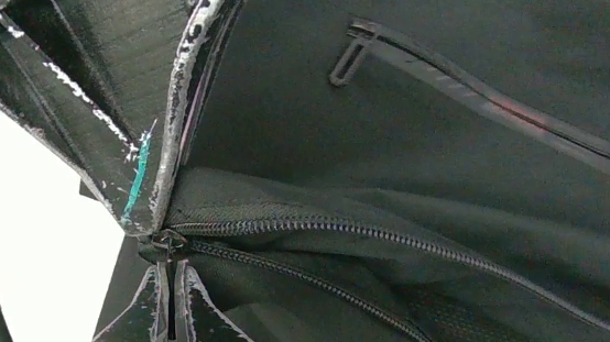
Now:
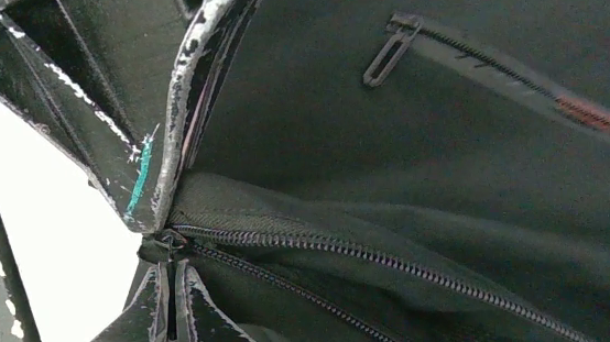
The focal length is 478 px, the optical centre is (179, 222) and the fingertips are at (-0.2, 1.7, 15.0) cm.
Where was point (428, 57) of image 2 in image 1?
[385, 61]
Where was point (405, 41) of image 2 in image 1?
[365, 45]
